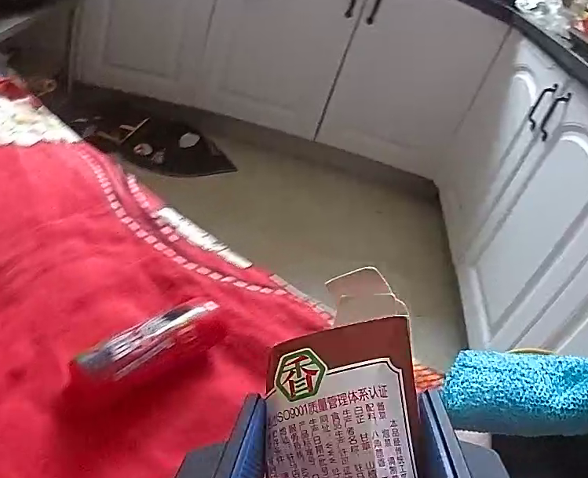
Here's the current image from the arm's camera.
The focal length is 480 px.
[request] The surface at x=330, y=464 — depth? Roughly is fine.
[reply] ~10 centimeters.
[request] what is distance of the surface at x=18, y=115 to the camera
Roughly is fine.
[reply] ~41 centimeters.
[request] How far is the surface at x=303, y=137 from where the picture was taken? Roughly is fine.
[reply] ~155 centimeters.
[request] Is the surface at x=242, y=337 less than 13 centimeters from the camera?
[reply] No.
